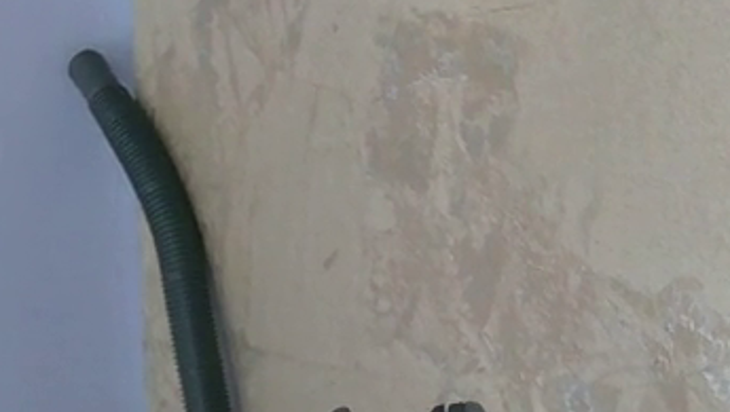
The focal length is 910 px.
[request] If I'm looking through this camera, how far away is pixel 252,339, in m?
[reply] Maybe 0.48m.
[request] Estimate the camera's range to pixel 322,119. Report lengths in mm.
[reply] It's about 423mm away.
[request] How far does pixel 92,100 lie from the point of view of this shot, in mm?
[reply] Estimated at 542mm.
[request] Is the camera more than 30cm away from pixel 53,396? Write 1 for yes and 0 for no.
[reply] 1
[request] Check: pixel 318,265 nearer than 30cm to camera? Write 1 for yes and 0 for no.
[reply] 0
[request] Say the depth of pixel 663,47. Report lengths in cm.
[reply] The depth is 29cm.
